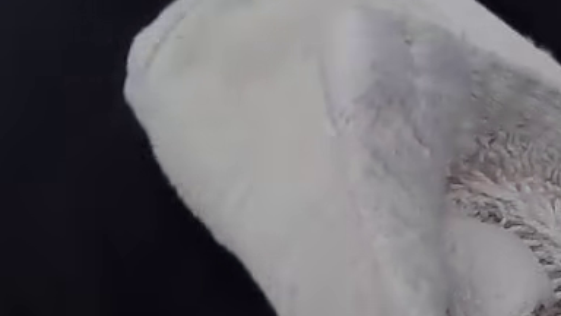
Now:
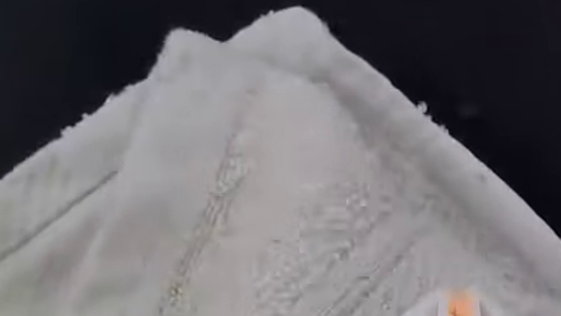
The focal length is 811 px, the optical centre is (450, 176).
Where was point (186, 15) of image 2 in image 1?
out of view
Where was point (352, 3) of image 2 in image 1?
out of view
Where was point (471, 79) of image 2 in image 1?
out of view
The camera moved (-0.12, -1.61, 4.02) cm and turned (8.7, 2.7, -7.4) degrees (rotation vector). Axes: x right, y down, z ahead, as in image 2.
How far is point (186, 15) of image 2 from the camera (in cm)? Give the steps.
Match in image 1: out of view, so can't triangulate
Depth by eye ≈ 26.1 cm
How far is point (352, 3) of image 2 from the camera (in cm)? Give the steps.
Match in image 1: out of view, so can't triangulate
Depth by eye ≈ 23.9 cm
